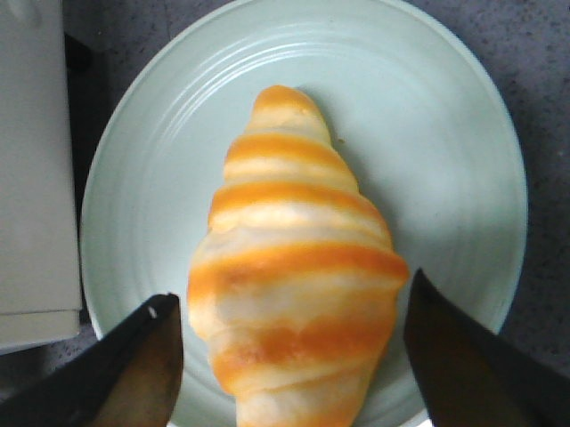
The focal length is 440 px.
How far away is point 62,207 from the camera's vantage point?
0.212m

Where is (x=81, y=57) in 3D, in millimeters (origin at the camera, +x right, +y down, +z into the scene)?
(-122, -89, 269)

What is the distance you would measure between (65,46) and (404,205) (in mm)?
209

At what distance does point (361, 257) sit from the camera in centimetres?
13.8

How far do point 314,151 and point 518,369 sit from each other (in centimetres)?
10.9

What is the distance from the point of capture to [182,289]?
0.718 feet

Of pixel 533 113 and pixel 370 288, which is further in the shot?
pixel 533 113

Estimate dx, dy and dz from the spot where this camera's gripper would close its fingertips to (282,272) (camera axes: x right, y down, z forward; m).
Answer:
(-0.003, -0.010, 0.021)

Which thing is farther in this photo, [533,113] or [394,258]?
[533,113]

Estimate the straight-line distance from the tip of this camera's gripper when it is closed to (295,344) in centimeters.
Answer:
2.2

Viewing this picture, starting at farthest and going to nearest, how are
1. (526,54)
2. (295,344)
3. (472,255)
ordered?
(526,54)
(472,255)
(295,344)

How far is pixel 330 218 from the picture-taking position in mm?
146

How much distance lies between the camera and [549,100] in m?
0.175

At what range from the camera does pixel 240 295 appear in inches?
5.61

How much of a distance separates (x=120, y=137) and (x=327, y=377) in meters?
0.157

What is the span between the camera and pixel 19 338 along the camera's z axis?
0.180 m

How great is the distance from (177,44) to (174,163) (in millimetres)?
60

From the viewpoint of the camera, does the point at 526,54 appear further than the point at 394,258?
Yes

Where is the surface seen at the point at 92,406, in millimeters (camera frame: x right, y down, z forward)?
(-30, 32, 69)

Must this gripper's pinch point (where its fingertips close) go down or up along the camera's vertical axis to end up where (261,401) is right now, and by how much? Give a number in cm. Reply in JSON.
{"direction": "down", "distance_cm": 3.1}

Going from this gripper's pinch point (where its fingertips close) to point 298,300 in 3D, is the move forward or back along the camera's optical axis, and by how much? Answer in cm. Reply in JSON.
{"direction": "forward", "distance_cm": 1.9}

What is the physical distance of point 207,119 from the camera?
0.748 feet

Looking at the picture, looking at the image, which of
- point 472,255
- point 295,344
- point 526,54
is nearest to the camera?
point 295,344

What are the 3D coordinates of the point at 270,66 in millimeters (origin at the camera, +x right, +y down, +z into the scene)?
(-6, -68, 217)

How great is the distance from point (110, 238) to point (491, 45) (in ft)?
0.645

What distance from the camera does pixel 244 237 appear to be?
0.491ft
